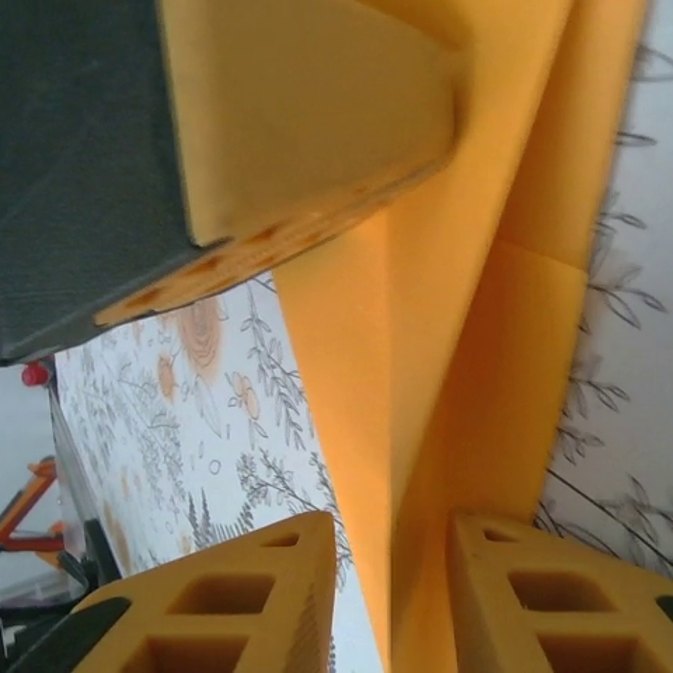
**Question:** fingers to the folded paper @ (470, 349) how far
**Answer:** Roughly 35 mm.

